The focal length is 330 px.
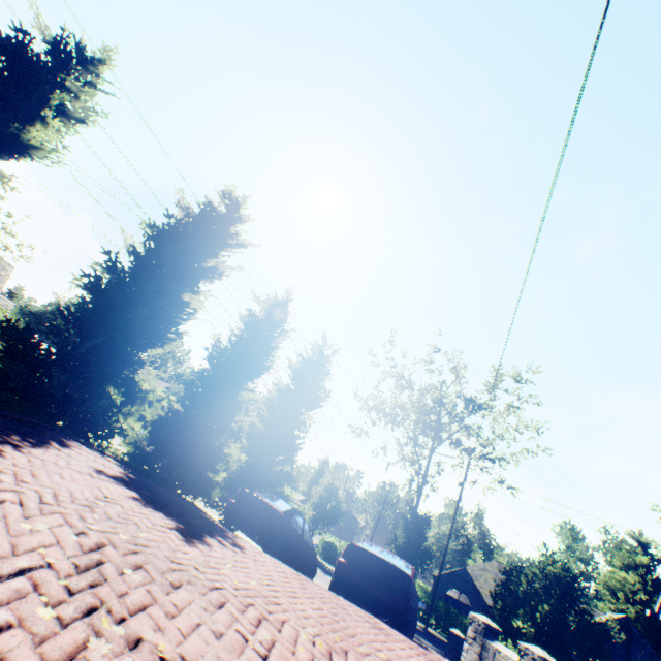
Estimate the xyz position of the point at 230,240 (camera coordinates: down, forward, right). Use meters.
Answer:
(-3.55, 12.98, -3.91)

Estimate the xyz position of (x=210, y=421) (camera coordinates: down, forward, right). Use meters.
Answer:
(3.94, 14.24, -5.19)

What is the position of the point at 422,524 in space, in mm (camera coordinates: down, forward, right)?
(15170, 25891, 7241)

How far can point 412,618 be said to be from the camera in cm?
790

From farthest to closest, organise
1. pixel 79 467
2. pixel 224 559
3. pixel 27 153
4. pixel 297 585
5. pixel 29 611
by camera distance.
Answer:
pixel 27 153, pixel 297 585, pixel 79 467, pixel 224 559, pixel 29 611

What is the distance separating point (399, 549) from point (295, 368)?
16.6 metres

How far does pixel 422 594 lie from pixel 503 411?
16.7 metres

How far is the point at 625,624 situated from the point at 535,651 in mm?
37603

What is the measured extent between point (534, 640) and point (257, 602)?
1699 cm

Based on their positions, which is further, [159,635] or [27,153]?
[27,153]

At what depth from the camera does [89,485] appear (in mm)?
4504

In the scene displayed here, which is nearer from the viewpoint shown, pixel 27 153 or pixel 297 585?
pixel 297 585

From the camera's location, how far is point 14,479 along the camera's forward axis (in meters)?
3.27

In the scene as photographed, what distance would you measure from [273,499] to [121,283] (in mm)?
8898

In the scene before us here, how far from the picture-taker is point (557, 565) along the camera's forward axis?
47.2ft

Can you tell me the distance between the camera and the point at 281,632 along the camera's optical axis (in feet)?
10.5

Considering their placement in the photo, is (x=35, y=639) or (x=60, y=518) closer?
(x=35, y=639)

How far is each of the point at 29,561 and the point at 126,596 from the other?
0.69 metres

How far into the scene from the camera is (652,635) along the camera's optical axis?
48312 mm

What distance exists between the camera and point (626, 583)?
49.6 metres

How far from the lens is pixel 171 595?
9.06 ft

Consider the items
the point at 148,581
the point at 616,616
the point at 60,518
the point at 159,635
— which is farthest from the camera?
the point at 616,616

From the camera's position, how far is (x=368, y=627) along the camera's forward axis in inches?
210
